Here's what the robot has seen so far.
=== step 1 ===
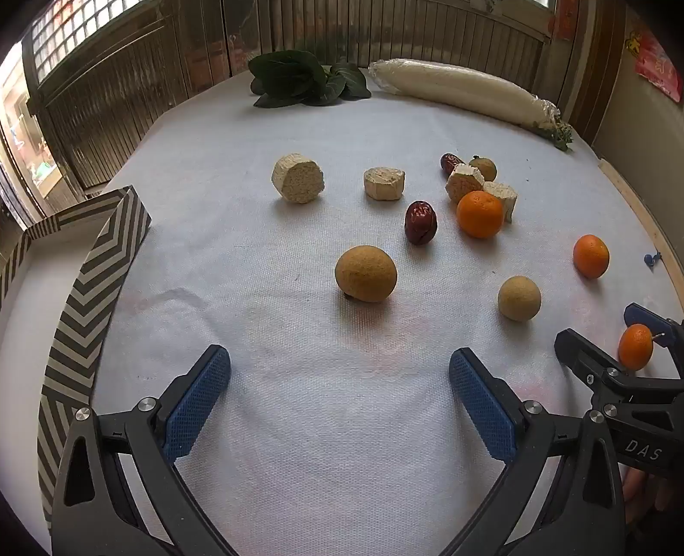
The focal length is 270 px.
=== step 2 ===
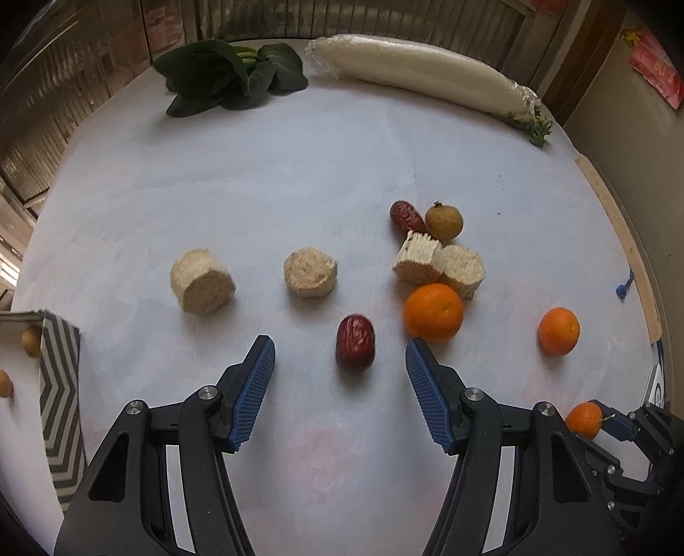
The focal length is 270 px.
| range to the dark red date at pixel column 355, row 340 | 11.7 cm |
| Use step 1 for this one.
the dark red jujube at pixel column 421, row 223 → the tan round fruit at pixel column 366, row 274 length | 5.0 cm |
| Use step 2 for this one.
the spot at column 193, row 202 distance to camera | 15.9 cm |
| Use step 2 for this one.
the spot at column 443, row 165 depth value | 20.2 cm |
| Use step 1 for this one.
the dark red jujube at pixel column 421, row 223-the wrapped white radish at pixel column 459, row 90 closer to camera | the dark red jujube |
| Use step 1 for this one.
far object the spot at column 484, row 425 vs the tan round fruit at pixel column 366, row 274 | the tan round fruit at pixel column 366, row 274 |
